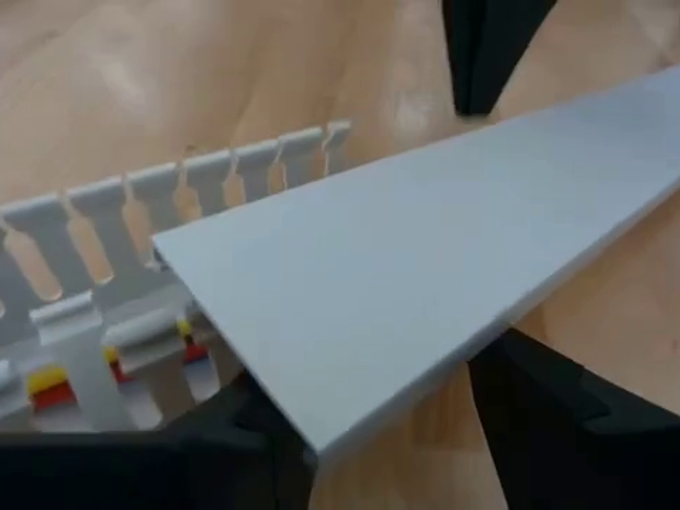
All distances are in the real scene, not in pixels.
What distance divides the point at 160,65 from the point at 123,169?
96mm

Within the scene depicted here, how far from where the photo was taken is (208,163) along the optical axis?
133 mm

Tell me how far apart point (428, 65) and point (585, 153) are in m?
0.17

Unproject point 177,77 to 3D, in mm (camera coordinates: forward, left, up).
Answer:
(253, 89, 97)

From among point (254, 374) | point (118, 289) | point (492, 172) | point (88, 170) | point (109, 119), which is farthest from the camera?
point (109, 119)

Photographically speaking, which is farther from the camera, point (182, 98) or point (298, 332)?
point (182, 98)

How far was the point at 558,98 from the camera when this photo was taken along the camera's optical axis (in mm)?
262

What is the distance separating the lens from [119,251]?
0.441 ft

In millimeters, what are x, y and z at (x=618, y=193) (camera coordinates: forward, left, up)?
(123, -76, 17)

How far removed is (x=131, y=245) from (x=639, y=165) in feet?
0.51

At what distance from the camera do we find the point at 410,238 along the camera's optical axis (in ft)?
0.31

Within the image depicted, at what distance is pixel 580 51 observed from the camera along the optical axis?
0.31m

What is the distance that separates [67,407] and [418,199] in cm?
10.6

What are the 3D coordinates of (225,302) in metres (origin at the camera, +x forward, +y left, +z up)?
(0.077, 0.019, -0.008)

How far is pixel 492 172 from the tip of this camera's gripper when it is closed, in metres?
0.05

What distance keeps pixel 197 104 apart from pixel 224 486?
225 millimetres

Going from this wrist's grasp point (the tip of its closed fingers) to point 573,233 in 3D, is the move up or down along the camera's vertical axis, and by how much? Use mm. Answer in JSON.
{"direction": "up", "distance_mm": 25}

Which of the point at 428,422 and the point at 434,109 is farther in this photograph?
the point at 434,109

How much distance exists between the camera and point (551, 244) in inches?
3.95

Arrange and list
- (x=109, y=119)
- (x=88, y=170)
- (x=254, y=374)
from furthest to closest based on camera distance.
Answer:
(x=109, y=119) > (x=88, y=170) > (x=254, y=374)

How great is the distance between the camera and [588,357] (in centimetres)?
14.3

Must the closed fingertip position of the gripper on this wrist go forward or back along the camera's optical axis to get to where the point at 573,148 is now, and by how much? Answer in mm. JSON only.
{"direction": "forward", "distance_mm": 31}

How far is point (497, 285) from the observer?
88 mm

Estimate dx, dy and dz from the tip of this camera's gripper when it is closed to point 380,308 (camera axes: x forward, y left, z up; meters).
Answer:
(-0.029, 0.006, 0.011)

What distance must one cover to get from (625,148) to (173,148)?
179mm

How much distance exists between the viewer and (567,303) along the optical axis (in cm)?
15.8

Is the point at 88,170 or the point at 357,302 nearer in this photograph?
the point at 357,302
